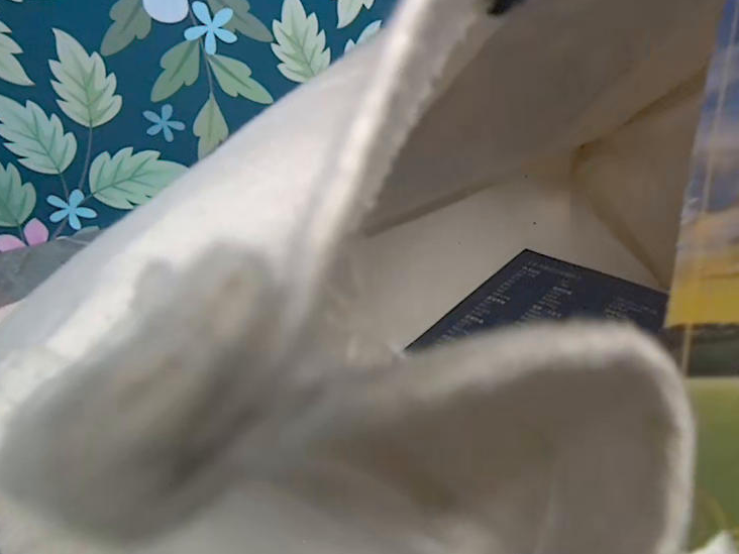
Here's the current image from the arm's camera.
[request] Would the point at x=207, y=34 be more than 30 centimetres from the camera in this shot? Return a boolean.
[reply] True
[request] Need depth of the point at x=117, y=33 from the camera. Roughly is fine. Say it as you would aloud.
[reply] Fifty-seven centimetres
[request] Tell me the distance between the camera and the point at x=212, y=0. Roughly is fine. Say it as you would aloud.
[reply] Fifty-six centimetres
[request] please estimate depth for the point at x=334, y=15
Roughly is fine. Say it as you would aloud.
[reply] Fifty-seven centimetres
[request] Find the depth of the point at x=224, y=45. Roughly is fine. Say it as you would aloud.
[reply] Fifty-seven centimetres
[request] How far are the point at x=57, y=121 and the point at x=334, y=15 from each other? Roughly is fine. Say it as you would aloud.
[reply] Twenty-two centimetres
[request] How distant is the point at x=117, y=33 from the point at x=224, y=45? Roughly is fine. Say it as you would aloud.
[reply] Seven centimetres
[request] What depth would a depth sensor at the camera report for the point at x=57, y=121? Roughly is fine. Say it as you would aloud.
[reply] Fifty-nine centimetres
